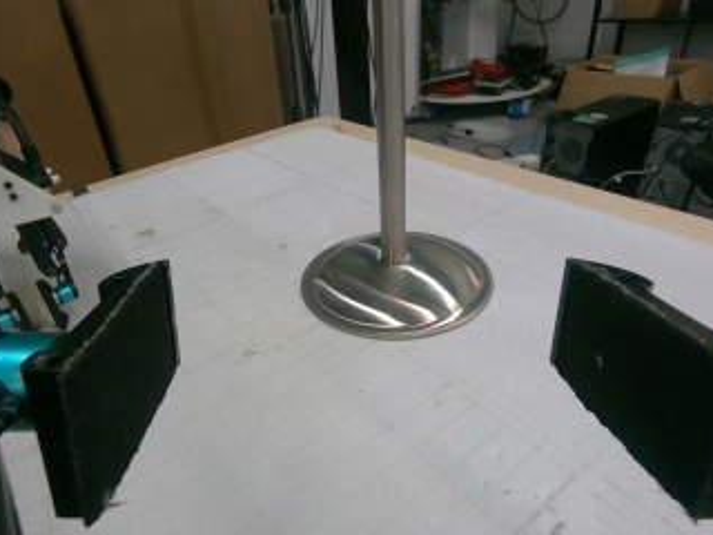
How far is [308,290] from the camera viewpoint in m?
0.37

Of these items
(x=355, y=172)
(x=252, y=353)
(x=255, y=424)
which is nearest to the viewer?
(x=255, y=424)

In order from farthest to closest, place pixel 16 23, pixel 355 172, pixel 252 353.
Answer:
pixel 16 23 > pixel 355 172 > pixel 252 353

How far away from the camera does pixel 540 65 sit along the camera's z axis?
10.807 ft

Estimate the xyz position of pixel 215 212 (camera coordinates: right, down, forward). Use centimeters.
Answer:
(-15.5, -6.0, 51.8)

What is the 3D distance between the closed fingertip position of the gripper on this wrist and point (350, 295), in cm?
24.3

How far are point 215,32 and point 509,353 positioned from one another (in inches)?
79.83

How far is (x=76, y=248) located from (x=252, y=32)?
6.071 ft

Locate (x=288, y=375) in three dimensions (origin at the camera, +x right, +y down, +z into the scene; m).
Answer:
(-0.043, 0.067, 0.298)

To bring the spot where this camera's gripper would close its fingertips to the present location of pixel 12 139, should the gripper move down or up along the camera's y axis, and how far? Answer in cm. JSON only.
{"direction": "up", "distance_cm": 9.7}

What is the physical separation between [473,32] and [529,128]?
0.90 meters

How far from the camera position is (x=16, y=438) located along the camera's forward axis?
0.27 metres

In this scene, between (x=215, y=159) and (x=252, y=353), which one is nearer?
(x=252, y=353)

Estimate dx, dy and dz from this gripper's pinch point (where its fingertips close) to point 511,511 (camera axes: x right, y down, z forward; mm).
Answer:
(68, 98, 103)

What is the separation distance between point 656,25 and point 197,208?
129.53 inches

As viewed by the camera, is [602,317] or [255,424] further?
[255,424]

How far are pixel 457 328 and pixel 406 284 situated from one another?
5.3 centimetres

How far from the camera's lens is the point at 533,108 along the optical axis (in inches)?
121.67

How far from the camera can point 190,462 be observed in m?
0.25

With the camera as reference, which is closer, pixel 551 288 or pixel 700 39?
pixel 551 288

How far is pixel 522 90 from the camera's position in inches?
120.85

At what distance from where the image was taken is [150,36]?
1.78 meters

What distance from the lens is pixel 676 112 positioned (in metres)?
1.74

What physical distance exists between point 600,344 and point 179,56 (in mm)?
2110

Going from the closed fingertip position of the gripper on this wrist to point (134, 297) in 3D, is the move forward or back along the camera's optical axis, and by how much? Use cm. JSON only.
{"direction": "back", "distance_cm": 3.6}

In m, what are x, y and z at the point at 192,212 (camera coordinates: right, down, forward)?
(-0.182, -0.060, 0.523)

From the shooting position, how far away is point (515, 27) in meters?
3.51
